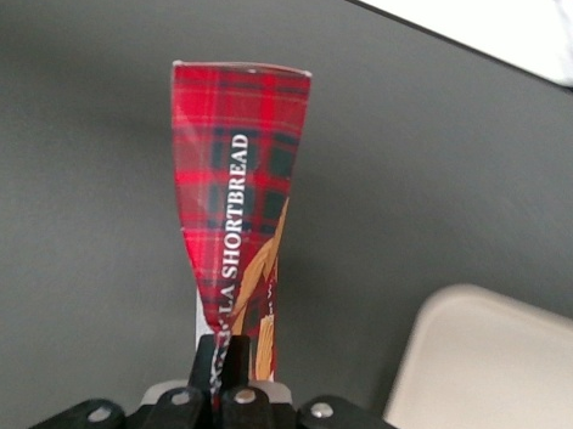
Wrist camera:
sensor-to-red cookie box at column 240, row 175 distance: 13.7 cm
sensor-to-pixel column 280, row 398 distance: 13.2 cm
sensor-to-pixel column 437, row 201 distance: 33.1 cm
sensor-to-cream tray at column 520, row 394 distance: 34.1 cm
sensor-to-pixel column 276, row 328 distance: 31.2 cm
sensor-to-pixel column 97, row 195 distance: 29.7 cm
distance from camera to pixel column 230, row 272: 13.6 cm
